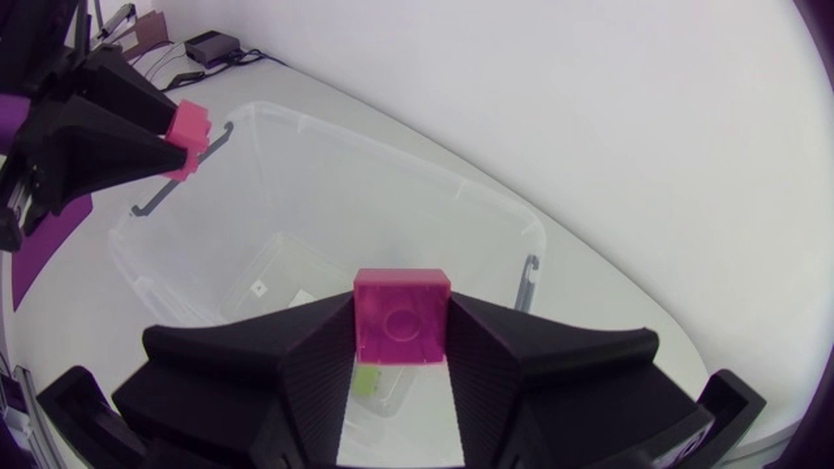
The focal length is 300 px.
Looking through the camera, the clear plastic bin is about 13 inches away.
